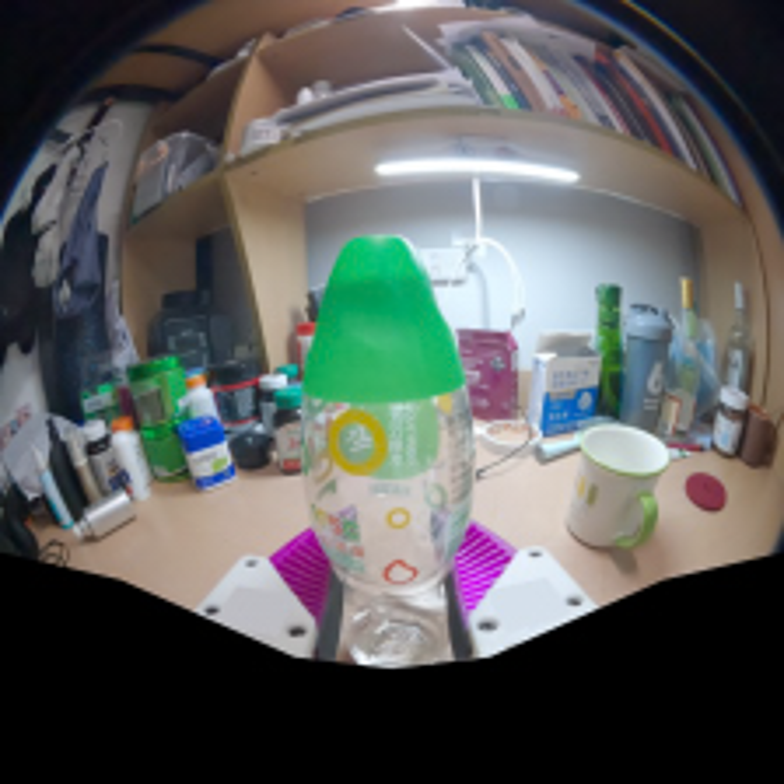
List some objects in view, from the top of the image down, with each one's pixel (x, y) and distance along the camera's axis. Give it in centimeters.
1. gray shaker bottle: [645, 330], 32.7 cm
2. green glass bottle: [607, 334], 42.7 cm
3. blue and white box: [565, 372], 41.4 cm
4. green plastic container: [159, 386], 31.0 cm
5. green plastic container: [166, 456], 33.2 cm
6. white mug: [621, 467], 24.6 cm

